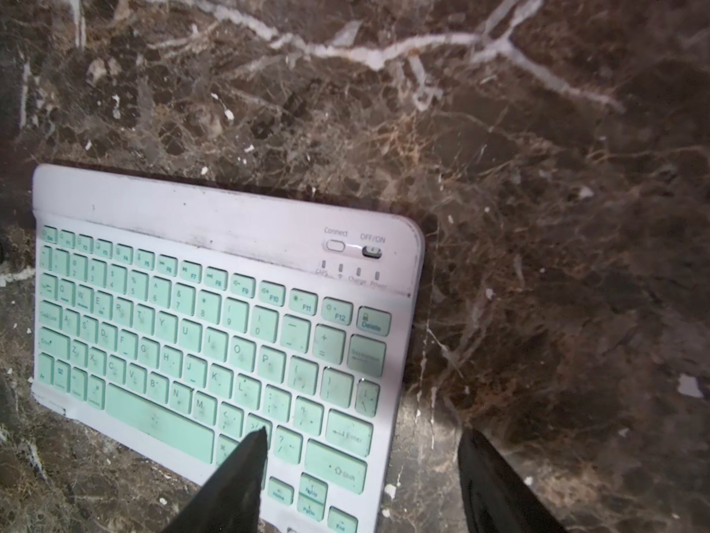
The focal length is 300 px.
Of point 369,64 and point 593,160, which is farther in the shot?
point 369,64

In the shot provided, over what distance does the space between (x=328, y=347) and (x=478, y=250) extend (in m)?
0.073

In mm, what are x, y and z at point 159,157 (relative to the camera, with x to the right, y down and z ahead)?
(-105, -54, 164)

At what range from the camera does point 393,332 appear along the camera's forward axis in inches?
4.80

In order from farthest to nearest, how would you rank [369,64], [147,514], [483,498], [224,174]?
[147,514] → [224,174] → [369,64] → [483,498]

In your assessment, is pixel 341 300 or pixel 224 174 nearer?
pixel 341 300

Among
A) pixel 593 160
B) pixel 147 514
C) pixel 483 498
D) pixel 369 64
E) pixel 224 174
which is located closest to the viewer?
pixel 483 498

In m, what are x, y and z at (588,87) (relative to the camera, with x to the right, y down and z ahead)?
(0.078, -0.056, 0.100)

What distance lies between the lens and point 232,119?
14.7 cm

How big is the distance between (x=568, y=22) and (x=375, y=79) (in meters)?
0.068

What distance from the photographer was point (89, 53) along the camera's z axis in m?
0.178

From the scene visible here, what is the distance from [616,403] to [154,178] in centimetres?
22.8

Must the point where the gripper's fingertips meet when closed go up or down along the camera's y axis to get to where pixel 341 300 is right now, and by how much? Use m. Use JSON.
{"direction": "up", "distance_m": 0.039}

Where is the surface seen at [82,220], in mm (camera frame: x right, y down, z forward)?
(-164, -25, 184)

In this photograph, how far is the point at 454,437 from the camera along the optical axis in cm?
11.9

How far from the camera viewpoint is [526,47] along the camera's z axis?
0.345ft

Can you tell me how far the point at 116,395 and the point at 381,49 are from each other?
22.5 centimetres

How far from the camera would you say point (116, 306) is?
176mm

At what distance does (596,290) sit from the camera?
0.331ft

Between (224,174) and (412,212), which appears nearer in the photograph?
(412,212)

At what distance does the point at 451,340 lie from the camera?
118 millimetres

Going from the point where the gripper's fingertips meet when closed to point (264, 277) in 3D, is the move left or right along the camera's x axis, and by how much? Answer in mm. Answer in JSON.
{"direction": "left", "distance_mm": 45}

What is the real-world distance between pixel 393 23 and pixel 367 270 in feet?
0.302

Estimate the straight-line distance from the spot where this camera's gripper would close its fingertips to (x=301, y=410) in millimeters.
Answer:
51

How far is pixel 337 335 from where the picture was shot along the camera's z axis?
0.130 m

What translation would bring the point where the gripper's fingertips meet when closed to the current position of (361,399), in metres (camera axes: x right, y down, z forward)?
(0.001, 0.001, 0.033)

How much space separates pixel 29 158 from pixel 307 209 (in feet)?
0.683
